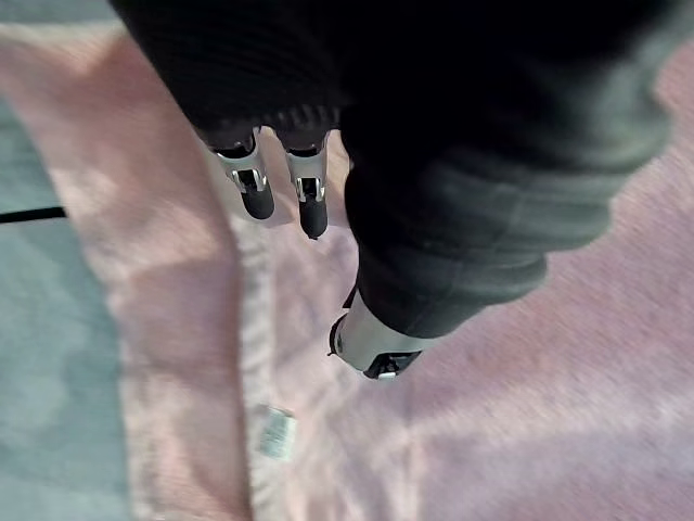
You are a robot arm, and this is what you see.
**Could you estimate how far the spot at (268, 115) is from the camera? [inches] Tell me briefly.**
Approximately 3.3 in.

**please estimate depth for the spot at (585, 373)
[inches] Answer in a sentence.**
The depth is 6.6 in.

**Tell me how far into the scene the spot at (487, 427) sits, measured from the camera. [inches] Tell me briefly.**
Roughly 7.0 in.

**How far away does the spot at (18, 145) sit from the point where this was shot? [inches] Tell me briefly.**
Roughly 8.5 in.

**camera to the spot at (448, 271) distance pls
[inches] Answer in a sentence.**
The depth is 2.5 in.

**Let me know the depth of the spot at (322, 75). [inches] Answer in a sentence.**
The camera is 2.5 in from the spot at (322, 75).

